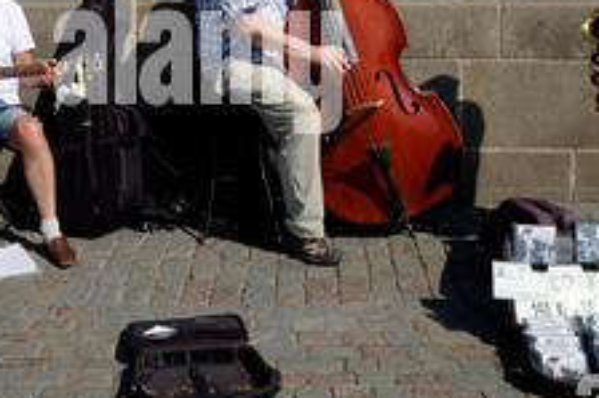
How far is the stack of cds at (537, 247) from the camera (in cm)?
435.5
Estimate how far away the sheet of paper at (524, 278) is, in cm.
429.3
